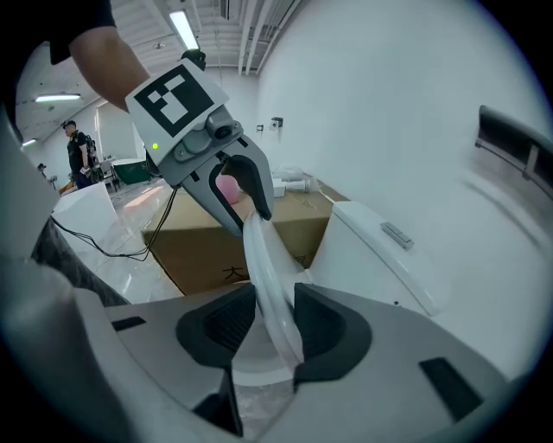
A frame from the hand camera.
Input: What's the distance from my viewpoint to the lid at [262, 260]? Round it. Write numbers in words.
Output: Eleven centimetres
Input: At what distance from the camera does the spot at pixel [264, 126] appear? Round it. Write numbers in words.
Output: Two hundred thirteen centimetres
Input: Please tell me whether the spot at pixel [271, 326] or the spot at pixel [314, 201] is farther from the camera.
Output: The spot at pixel [314, 201]
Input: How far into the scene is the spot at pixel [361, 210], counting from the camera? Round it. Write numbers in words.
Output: Thirty-four centimetres
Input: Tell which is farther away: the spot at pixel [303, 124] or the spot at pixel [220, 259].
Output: The spot at pixel [303, 124]
